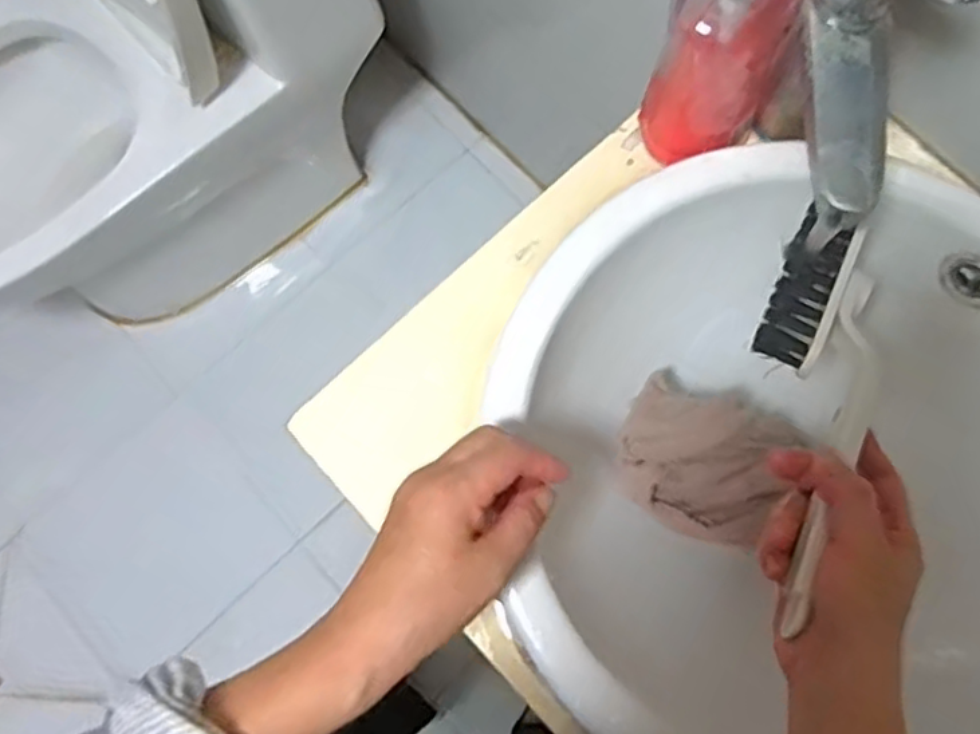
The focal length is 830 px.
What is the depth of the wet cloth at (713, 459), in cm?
51.9
